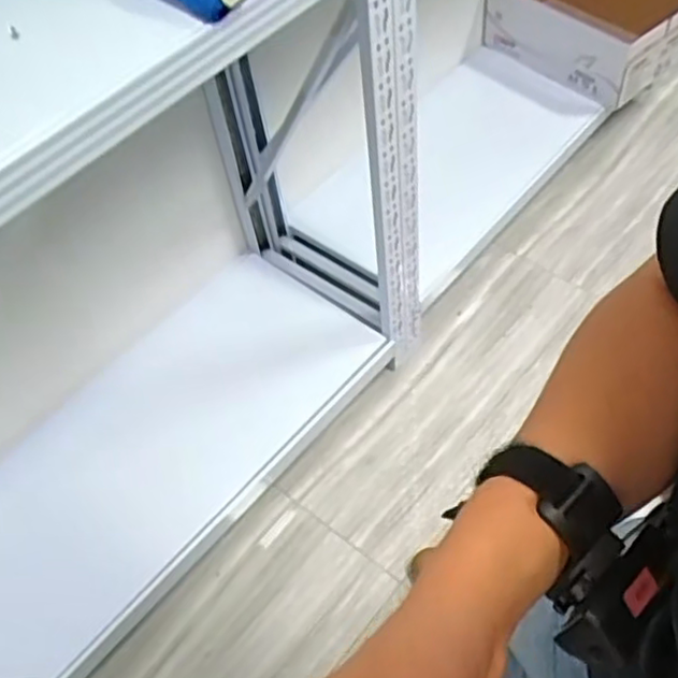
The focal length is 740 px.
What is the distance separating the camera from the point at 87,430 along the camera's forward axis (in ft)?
4.441

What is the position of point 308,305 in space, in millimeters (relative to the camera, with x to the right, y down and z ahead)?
(-59, -66, 1512)

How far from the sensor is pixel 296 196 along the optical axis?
1604 millimetres

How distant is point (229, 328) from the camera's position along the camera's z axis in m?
1.438

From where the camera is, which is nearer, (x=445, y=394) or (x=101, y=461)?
(x=101, y=461)

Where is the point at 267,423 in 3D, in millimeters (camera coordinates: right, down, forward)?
(-139, 166, 1442)

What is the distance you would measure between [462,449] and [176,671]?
25.99 inches

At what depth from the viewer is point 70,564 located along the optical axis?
1.309 m

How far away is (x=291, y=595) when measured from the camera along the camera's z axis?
131.3cm

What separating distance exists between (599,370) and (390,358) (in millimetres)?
1155

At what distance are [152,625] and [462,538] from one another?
3.786ft

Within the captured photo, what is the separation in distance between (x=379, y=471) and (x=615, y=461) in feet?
3.631

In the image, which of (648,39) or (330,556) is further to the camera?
(648,39)

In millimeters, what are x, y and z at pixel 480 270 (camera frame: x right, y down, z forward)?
(324, -155, 1683)

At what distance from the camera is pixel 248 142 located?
138.2cm

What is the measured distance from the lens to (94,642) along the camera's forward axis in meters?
1.269

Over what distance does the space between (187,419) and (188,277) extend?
1.164ft

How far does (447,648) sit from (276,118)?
3.912 ft

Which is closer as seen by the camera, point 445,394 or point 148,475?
point 148,475

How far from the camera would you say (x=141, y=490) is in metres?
1.374

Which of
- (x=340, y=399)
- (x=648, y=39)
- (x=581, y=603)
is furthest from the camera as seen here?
(x=648, y=39)

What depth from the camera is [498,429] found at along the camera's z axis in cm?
148.1

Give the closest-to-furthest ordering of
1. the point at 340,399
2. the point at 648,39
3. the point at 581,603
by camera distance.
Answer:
the point at 581,603 → the point at 340,399 → the point at 648,39
